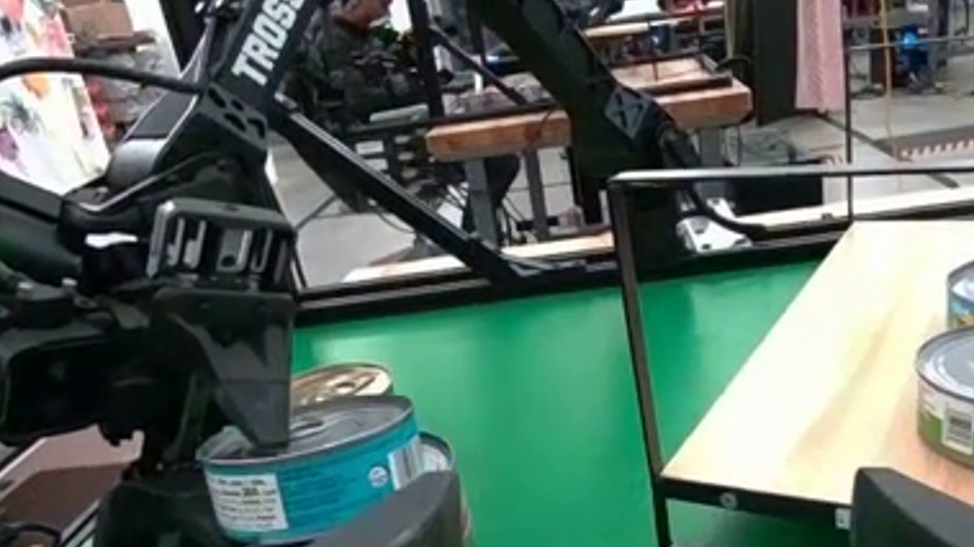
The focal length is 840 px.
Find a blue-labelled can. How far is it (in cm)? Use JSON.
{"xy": [286, 494], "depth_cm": 28.7}
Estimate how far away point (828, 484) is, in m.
0.343
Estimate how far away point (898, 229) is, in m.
0.640
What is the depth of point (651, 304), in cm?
71.6
